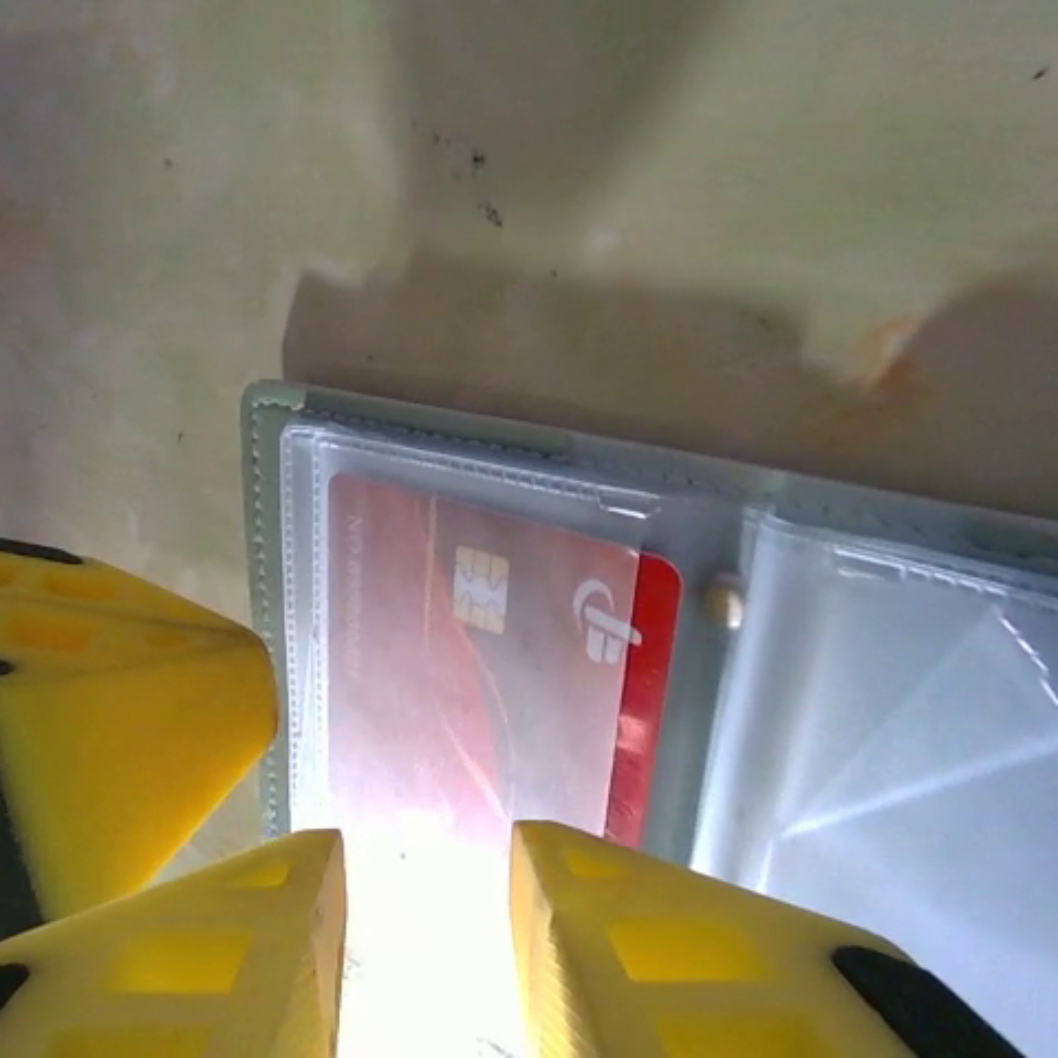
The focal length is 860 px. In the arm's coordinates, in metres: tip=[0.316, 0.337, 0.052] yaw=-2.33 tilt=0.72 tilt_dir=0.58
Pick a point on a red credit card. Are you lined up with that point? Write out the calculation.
Red credit card: at (501, 644)
Where the gripper would land if lowered vertically: (579, 745)
Gap right in the image ≈ -0.013 m
Gap up in the image ≈ 0.011 m
Image right, in the arm's axes = (cos(yaw), sin(yaw)) = (cos(-2.33), sin(-2.33)) = (-0.688, -0.725)
Image up, in the arm's axes = (-sin(yaw), cos(yaw)) = (0.725, -0.688)
Move = gap right × image right + gap up × image up = -0.013 × (-0.688, -0.725) + 0.011 × (0.725, -0.688) = (0.017, 0.002) m
New position = tip + move = (0.316, 0.337) + (0.017, 0.002) = (0.333, 0.339) m
Length of the move = √(0.017² + 0.002²) = 0.017 m
Lined up (within 0.02 m)? 0.017 < 0.02, so yes
